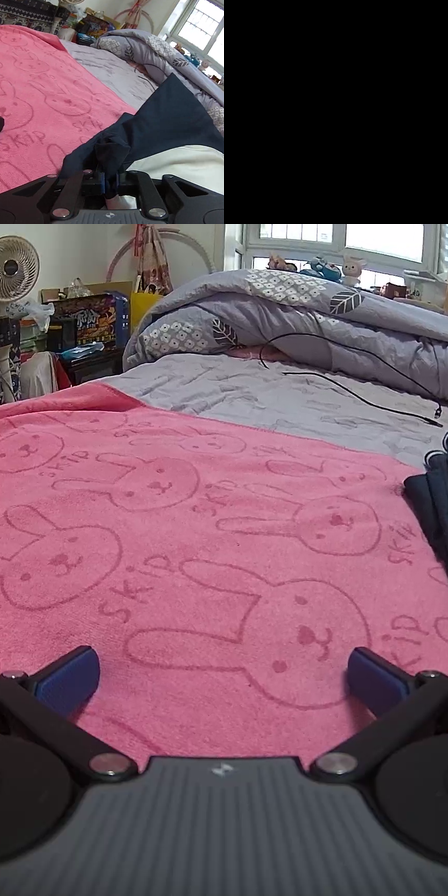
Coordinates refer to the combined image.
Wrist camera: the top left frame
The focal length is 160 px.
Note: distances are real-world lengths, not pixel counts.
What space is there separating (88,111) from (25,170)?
145 millimetres

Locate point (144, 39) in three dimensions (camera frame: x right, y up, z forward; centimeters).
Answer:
(18.3, 41.2, 85.7)

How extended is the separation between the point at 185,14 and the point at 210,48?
30.64 inches

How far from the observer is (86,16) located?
1602 mm

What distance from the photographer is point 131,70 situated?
2.638 ft

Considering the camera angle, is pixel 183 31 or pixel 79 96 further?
pixel 183 31

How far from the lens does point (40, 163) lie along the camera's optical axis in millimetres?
133

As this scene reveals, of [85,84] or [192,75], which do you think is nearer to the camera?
[85,84]

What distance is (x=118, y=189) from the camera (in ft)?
0.299

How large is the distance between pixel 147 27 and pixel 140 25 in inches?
4.16

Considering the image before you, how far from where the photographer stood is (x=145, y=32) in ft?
2.918

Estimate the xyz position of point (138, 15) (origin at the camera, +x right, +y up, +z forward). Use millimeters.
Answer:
(399, 1450, 2128)

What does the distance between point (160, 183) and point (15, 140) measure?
132 mm

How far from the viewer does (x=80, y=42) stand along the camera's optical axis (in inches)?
63.76

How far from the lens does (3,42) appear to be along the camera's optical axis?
0.299 meters

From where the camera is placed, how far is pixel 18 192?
2.49 inches

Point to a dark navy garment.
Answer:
(168, 115)

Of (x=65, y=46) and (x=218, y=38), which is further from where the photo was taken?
(x=218, y=38)
